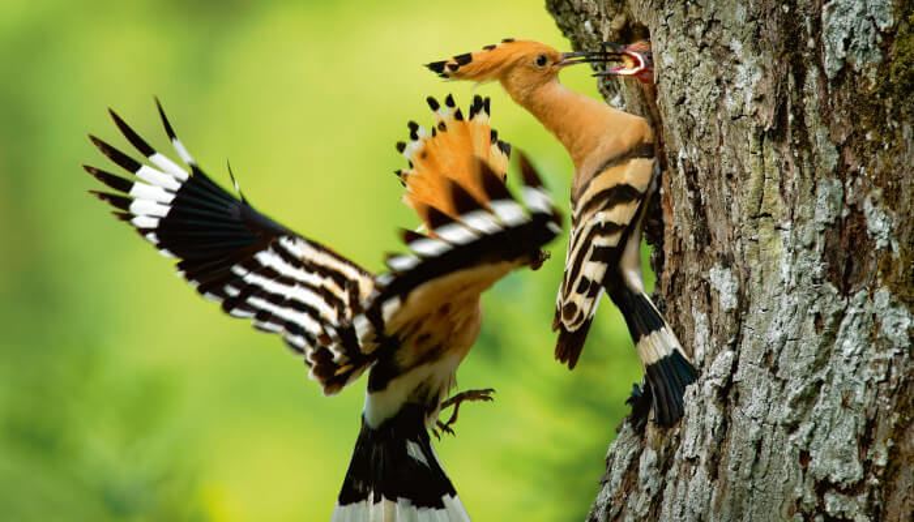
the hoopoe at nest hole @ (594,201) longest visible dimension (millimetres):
245
